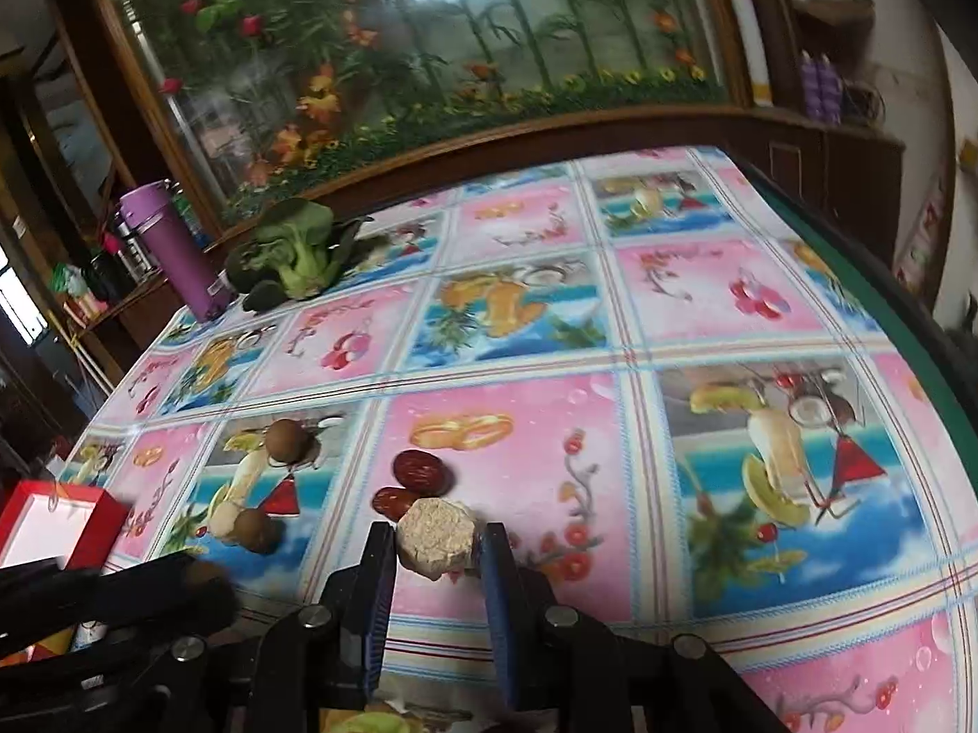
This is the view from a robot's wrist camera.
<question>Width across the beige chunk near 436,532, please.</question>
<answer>2.2cm</answer>
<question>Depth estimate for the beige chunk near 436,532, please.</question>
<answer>11.3cm</answer>
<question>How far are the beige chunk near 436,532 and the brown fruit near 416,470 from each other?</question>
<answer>6.7cm</answer>
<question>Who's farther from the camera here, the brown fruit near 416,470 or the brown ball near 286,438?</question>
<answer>the brown ball</answer>
